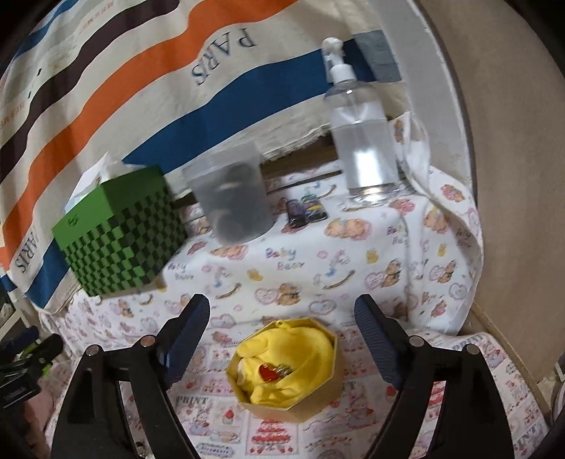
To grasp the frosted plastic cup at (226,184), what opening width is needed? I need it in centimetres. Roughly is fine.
8 cm
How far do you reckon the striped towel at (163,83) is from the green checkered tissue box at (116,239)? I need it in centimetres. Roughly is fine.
23 cm
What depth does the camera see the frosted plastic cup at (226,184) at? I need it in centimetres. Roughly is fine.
22 cm
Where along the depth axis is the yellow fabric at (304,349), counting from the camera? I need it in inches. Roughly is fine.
9 in
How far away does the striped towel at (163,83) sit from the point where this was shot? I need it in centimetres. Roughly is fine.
22 cm
